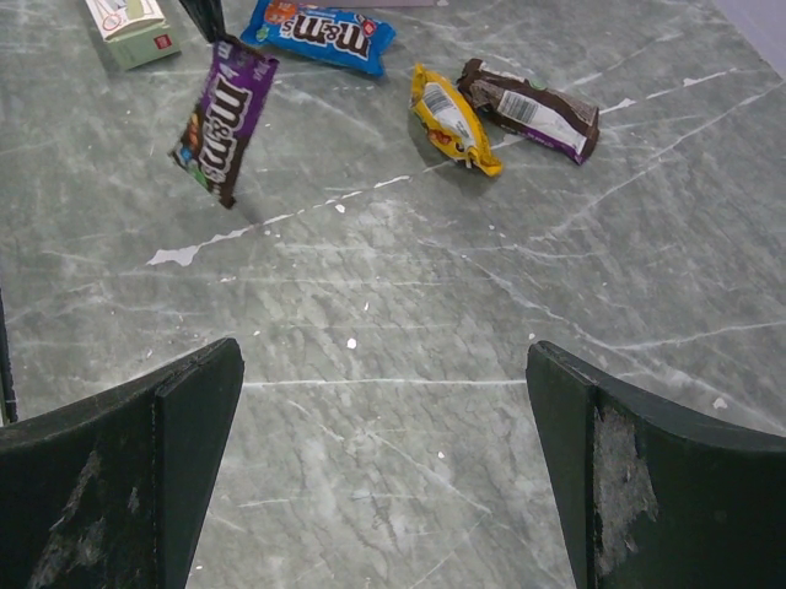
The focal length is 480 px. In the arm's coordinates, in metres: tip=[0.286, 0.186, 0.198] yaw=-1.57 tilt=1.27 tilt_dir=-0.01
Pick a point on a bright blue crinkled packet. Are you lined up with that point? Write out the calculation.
Bright blue crinkled packet: at (339, 37)
Spot straight below the gripper: (385, 423)
Gap right in the picture ~ -0.047 m
Gap up in the picture ~ 0.325 m
Picture right, in the arm's axes = (cos(yaw), sin(yaw)) = (cos(-1.57), sin(-1.57)) = (0.001, -1.000)
Picture up, in the arm's axes = (-sin(yaw), cos(yaw)) = (1.000, 0.001)
Move = gap right * picture right + gap up * picture up = -0.047 * (0.001, -1.000) + 0.325 * (1.000, 0.001) = (0.325, 0.047) m
Goal = tip + move = (0.286, 0.186) + (0.325, 0.047) = (0.611, 0.233) m
Distance to move = sqrt(0.325**2 + 0.047**2) = 0.328 m
Lined up (within 0.02 m)? 0.328 >= 0.02, so no
